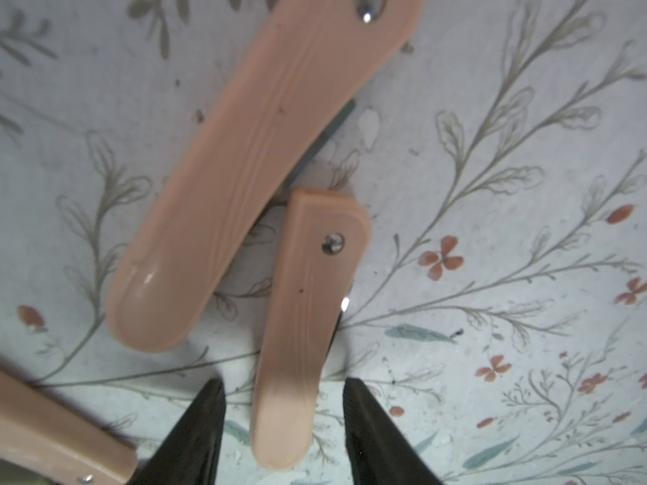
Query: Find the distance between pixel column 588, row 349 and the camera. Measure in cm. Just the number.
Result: 11.9
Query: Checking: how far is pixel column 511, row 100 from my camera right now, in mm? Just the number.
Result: 69
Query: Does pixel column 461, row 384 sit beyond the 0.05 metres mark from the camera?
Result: yes
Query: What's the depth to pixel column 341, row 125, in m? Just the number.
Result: 0.063
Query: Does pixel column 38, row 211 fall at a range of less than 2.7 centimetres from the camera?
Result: no
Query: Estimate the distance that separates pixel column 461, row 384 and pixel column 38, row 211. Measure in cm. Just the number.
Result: 14.4
